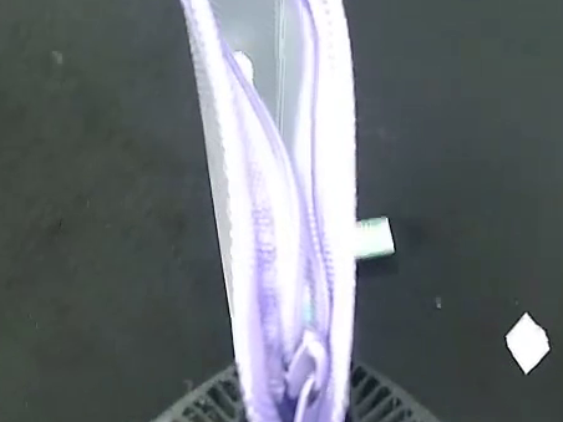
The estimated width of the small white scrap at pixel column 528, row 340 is 2.4 cm.
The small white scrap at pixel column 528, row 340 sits 33.8 cm from the camera.
